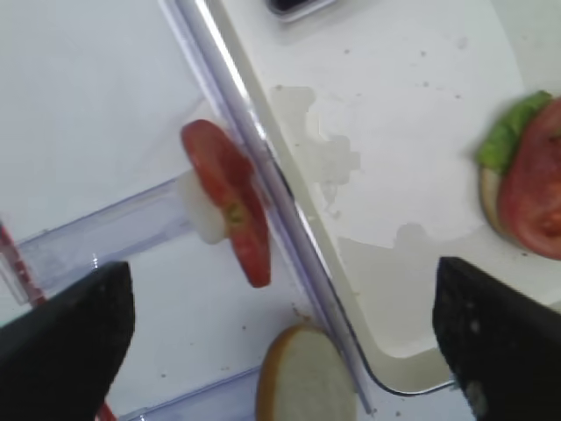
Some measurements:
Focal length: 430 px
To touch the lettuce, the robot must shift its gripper 124 millimetres to the right, 1 millimetre up and 134 millimetres forward.
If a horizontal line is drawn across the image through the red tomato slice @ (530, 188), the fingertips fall below it.
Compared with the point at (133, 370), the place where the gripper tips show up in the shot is higher.
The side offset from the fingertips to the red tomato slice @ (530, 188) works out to 138 millimetres to the right.
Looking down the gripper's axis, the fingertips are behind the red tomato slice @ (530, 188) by 119 millimetres.
